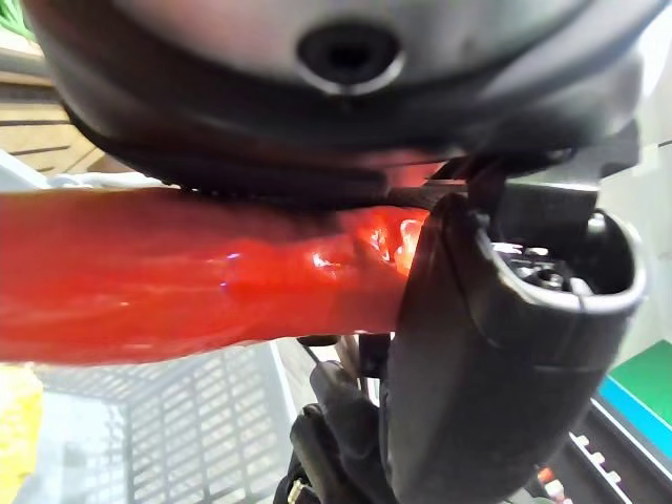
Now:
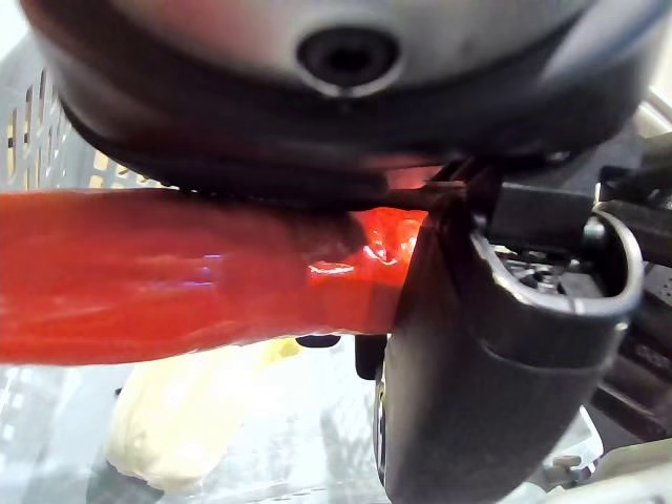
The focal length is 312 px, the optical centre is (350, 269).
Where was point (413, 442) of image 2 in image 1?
on the gripper
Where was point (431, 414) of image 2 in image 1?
on the gripper
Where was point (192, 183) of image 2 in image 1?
on the gripper
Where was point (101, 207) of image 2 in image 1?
on the gripper
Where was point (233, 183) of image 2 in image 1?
on the gripper
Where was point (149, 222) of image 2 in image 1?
on the gripper
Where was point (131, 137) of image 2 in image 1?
on the gripper
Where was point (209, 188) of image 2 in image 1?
on the gripper
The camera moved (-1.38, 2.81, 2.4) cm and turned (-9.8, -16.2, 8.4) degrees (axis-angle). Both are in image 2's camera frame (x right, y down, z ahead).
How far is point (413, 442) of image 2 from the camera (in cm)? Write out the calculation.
In image 1: it moves with the camera, so can't triangulate
Estimated depth ≈ 6.7 cm
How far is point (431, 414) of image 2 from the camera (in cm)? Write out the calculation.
In image 1: it moves with the camera, so can't triangulate
Estimated depth ≈ 6.0 cm
